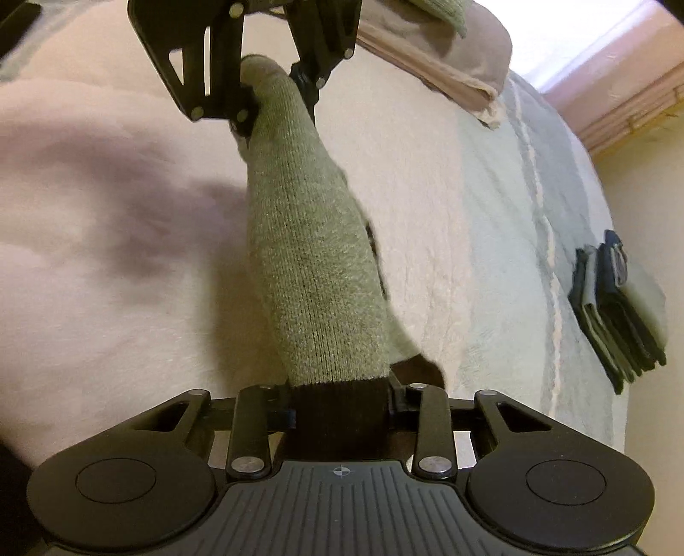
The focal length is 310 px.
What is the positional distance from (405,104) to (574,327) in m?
0.576

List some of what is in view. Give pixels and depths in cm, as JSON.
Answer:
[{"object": "grey-green knitted garment", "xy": [308, 274], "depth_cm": 10.8}]

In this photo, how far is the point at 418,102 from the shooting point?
514mm

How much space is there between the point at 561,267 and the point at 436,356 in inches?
18.11

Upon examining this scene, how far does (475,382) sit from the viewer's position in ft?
1.245

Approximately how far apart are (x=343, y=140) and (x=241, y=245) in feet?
0.749

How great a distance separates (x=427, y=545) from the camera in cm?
3.7

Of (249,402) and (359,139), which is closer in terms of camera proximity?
(249,402)

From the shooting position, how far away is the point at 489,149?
1.846 ft

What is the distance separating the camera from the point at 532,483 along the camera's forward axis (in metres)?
0.046

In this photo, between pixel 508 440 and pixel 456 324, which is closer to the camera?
pixel 508 440

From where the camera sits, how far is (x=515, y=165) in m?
0.597

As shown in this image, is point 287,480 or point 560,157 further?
point 560,157

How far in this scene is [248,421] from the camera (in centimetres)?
7.6

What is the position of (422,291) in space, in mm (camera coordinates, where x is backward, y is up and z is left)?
(-380, 10, -105)

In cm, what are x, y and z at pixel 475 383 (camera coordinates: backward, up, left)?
(-37.9, -10.9, -18.1)

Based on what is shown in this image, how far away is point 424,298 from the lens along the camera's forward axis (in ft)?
1.243

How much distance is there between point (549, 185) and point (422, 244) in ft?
1.853
